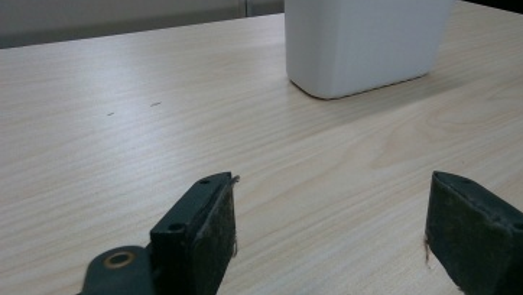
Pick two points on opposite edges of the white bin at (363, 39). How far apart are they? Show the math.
Actual span ≈ 13.9 cm
Edges: (286, 46), (437, 46)
Span in pixels = 437 − 286 = 151 px
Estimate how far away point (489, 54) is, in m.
0.375
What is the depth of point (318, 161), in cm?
20.2
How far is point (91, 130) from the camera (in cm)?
21.4
